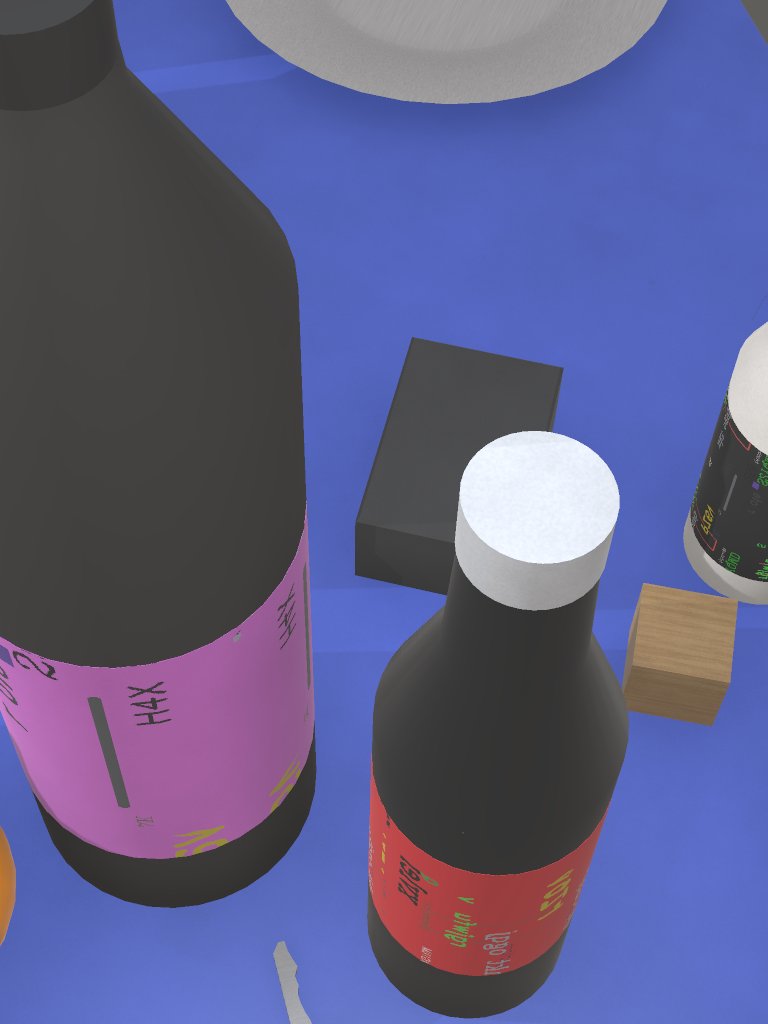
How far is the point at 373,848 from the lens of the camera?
0.43 meters

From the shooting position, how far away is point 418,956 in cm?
45.3

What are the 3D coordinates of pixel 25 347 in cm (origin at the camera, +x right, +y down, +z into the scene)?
(-6.4, -3.0, 29.7)

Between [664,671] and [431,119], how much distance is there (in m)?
0.28

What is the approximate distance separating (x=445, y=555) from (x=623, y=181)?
213 mm

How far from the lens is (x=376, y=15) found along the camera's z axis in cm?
72.1

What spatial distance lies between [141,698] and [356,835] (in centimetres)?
15.0

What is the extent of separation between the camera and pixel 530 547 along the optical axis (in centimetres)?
30.3

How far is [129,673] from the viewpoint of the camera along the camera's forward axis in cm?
37.6

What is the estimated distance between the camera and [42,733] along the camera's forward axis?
41.5 cm

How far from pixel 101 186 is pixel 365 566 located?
289 millimetres

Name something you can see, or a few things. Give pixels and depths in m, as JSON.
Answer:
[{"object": "block", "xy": [679, 654], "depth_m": 0.519}]

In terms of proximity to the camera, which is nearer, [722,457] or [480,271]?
[722,457]

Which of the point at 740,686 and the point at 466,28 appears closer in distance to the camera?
the point at 740,686

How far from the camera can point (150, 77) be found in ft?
2.31

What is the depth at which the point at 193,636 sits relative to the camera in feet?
1.22

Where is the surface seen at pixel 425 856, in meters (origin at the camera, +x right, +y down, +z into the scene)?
(0.010, 0.082, 0.394)
